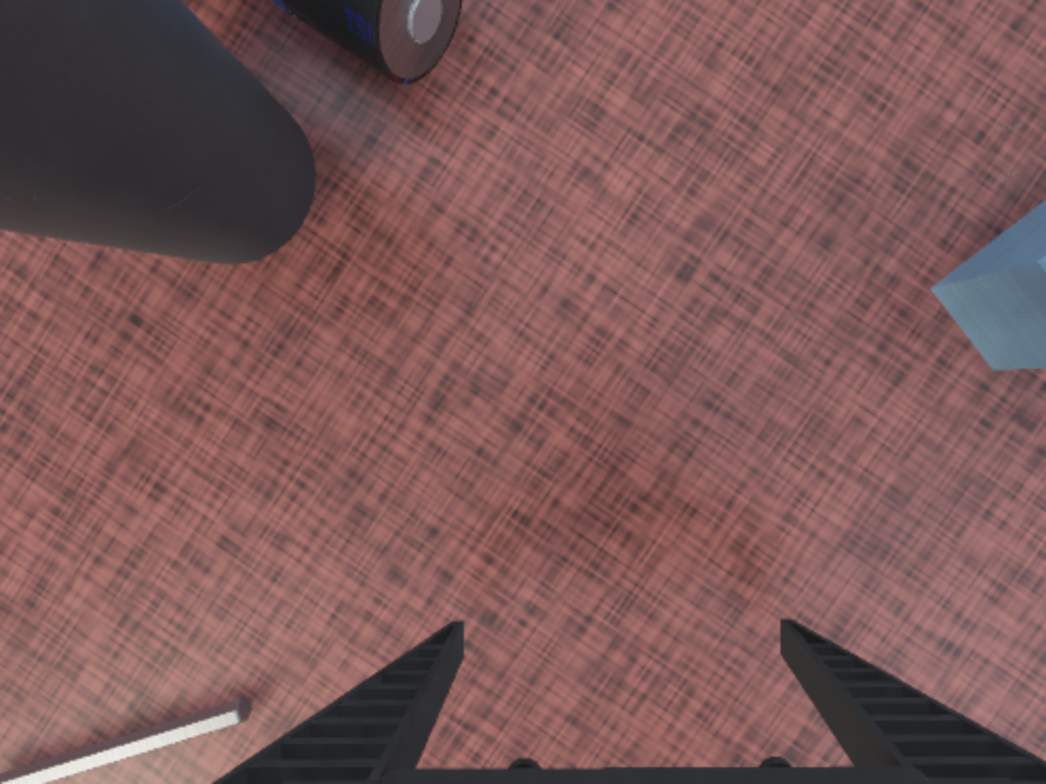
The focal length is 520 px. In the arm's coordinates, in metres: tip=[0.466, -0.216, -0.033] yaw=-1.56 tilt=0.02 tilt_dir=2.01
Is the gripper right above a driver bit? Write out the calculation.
Driver bit: at (117, 749)
Where the gripper would land: (620, 615)
Gap right in the image ≈ -0.137 m
Gap up in the image ≈ -0.035 m
Image right, in the arm's axes = (cos(yaw), sin(yaw)) = (cos(-1.56), sin(-1.56)) = (0.011, -1.000)
Image up, in the arm's axes = (-sin(yaw), cos(yaw)) = (1.000, 0.011)
Move = gap right × image right + gap up × image up = -0.137 × (0.011, -1.000) + (-0.035) × (1.000, 0.011) = (-0.037, 0.137) m
Goal = tip + move = (0.466, -0.216) + (-0.037, 0.137) = (0.429, -0.079) m
Length of the move = √((-0.037)² + 0.137²) = 0.142 m
Lined up (within 0.02 m)? 0.142 ≥ 0.02, so no
